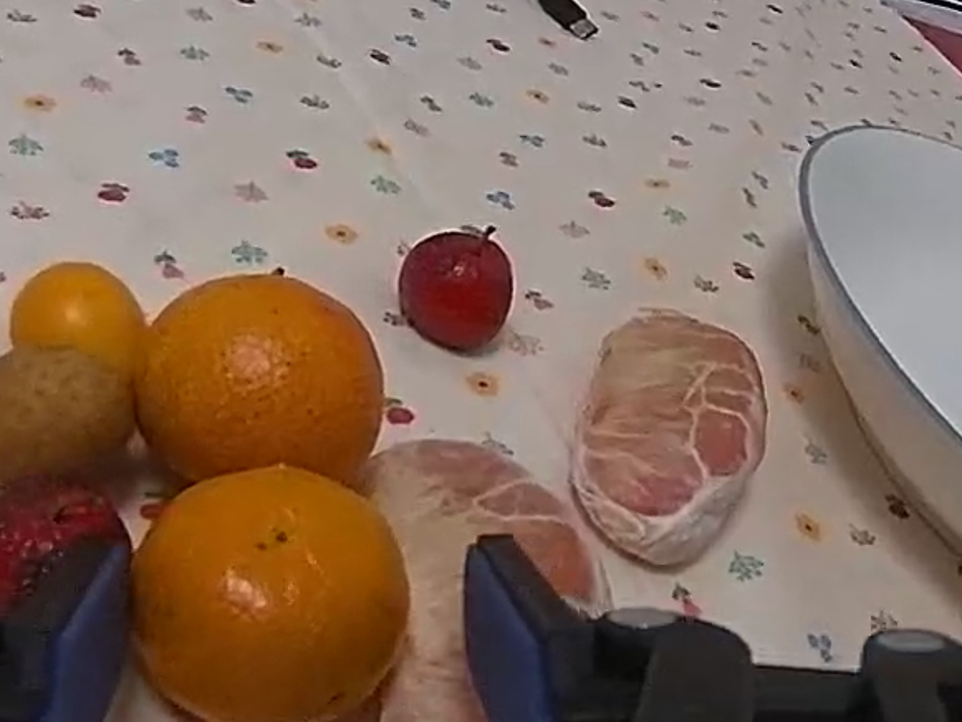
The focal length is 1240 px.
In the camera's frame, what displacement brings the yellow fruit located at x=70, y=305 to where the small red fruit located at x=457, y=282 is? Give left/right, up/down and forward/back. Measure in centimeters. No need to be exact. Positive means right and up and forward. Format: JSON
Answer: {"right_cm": 7, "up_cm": 0, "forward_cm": 5}
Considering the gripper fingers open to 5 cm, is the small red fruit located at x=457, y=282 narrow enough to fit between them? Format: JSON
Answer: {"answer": true}
